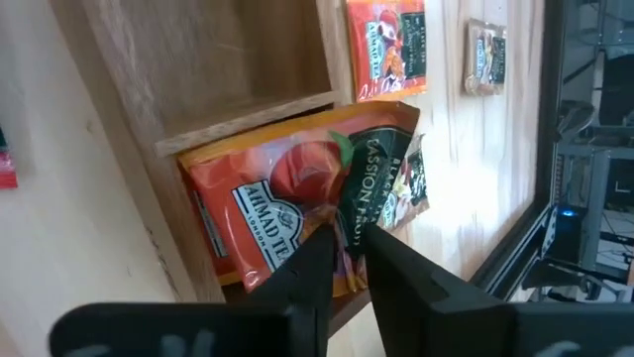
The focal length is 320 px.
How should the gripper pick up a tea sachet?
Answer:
Pinch it gently by an edge.
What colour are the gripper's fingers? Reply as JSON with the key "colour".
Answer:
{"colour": "black"}
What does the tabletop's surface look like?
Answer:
It has a pale, light wood-grain look.
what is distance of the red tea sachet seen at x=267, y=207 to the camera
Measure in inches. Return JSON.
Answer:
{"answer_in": 3.8}
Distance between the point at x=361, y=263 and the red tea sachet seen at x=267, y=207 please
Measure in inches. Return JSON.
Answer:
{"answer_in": 1.4}
